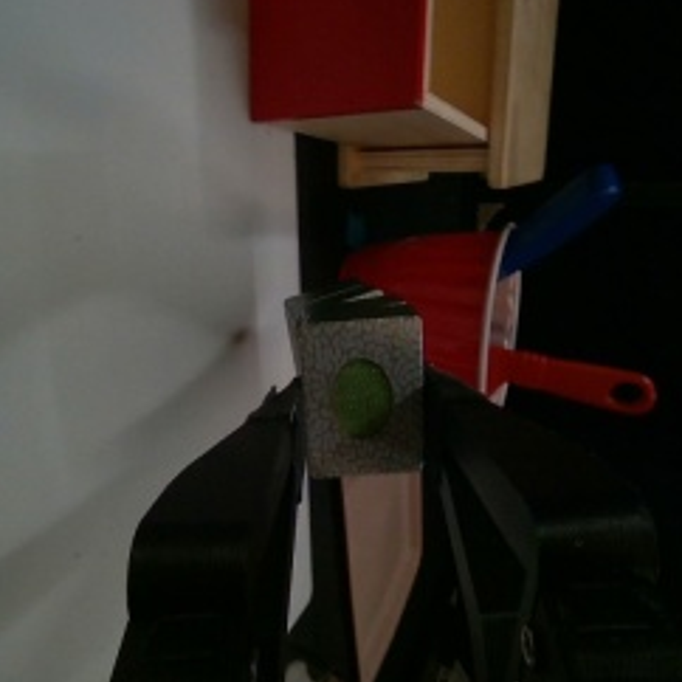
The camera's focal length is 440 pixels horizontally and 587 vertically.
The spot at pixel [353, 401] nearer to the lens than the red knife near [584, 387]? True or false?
True.
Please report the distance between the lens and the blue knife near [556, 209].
Approx. 0.272 metres.
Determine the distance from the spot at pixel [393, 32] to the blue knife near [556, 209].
Approx. 0.144 metres.
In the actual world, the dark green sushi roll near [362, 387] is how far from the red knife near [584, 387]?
Approx. 0.224 metres.
